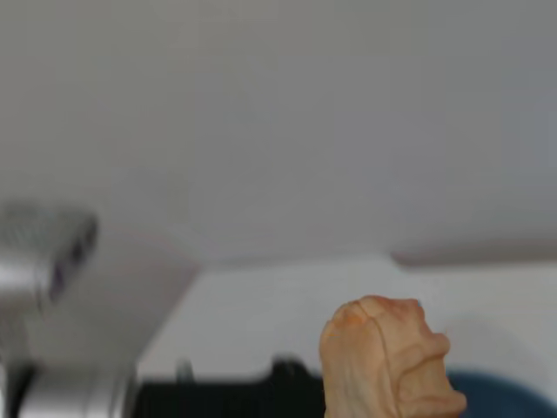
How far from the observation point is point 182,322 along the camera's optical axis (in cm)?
74.7

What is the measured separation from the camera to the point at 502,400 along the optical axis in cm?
36.5

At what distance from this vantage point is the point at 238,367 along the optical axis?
59.7cm

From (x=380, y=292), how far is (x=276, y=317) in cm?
14.3

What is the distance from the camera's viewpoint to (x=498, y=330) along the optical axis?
408mm

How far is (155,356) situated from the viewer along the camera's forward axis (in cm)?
73.6

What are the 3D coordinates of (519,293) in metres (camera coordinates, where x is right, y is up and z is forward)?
(0.185, -0.065, 0.419)

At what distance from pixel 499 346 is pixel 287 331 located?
0.241 metres

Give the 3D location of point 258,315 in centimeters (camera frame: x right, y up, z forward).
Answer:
(-3.2, -12.7, 63.5)

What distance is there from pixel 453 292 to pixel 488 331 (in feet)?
0.182

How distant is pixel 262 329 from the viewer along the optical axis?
611 mm

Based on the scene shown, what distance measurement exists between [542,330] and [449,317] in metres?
0.078

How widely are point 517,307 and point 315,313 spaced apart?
0.217 meters

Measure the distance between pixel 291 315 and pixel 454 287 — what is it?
7.68 inches

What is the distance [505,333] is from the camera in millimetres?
402

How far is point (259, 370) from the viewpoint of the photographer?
22.19 inches

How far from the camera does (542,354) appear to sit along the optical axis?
371 mm

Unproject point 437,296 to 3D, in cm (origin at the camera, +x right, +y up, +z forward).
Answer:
(13.6, -7.7, 47.1)
